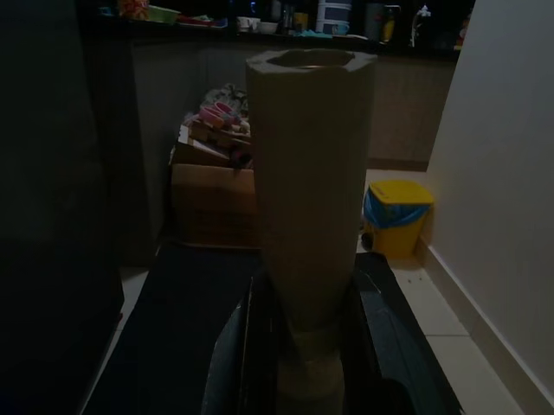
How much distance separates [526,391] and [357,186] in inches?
40.68

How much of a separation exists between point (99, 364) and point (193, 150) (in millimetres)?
750

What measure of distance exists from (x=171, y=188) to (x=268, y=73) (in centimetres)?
128.2

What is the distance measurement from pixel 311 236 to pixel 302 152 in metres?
0.018

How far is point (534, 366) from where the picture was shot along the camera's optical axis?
2.646ft

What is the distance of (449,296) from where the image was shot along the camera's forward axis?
43.97 inches

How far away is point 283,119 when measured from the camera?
0.204 ft

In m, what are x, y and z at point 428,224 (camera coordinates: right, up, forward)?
(0.553, -0.073, 1.281)

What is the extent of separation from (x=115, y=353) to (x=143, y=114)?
65.0 cm

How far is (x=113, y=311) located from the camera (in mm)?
945

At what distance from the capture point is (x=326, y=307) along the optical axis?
0.280 feet

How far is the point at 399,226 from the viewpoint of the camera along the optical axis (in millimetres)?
1246

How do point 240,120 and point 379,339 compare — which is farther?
point 240,120

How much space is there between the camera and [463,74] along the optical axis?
43.85 inches

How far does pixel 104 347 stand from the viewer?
0.889 meters

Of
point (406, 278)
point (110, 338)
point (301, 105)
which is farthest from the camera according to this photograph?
point (406, 278)

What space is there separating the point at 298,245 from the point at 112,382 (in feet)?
3.086

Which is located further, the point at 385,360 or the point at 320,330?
the point at 320,330

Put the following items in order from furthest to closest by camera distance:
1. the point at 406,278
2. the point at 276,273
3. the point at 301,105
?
the point at 406,278 > the point at 276,273 > the point at 301,105

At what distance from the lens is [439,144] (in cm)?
123.8

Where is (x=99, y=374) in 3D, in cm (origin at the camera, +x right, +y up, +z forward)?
(-42.7, -41.3, 84.8)

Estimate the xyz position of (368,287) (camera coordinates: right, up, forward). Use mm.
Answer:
(22, -20, 86)

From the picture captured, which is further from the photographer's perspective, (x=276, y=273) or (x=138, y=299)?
(x=138, y=299)
